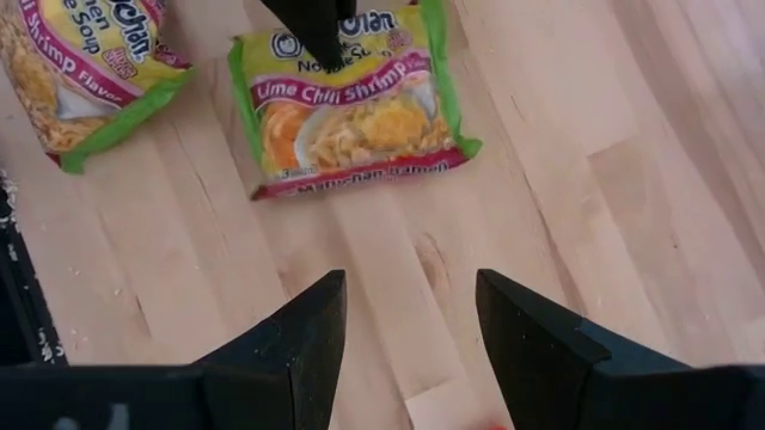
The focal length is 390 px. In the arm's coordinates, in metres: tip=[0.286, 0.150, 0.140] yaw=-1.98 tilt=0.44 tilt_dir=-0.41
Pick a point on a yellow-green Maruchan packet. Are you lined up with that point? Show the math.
Yellow-green Maruchan packet: pixel (353, 97)
Going straight down, the gripper lands at: (393, 263)
Error right in the image ≈ -0.027 m
Error up in the image ≈ 0.102 m
Image right, in the arm's axes = (cos(yaw), sin(yaw)) = (cos(-1.98), sin(-1.98)) = (-0.398, -0.917)
Image up, in the arm's axes = (-sin(yaw), cos(yaw)) = (0.917, -0.398)
Move = error right × image right + error up × image up = -0.027 × (-0.398, -0.917) + 0.102 × (0.917, -0.398) = (0.104, -0.016) m
Goal = tip + move = (0.286, 0.150) + (0.104, -0.016) = (0.390, 0.134) m
Distance to move = √(0.104² + (-0.016)²) = 0.105 m
Lined up (within 0.02 m)? 0.105 ≥ 0.02, so no
